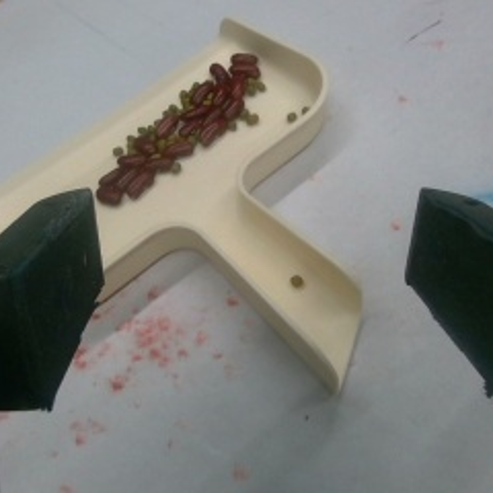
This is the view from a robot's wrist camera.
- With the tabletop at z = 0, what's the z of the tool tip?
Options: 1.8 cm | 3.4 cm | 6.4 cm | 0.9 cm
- 6.4 cm
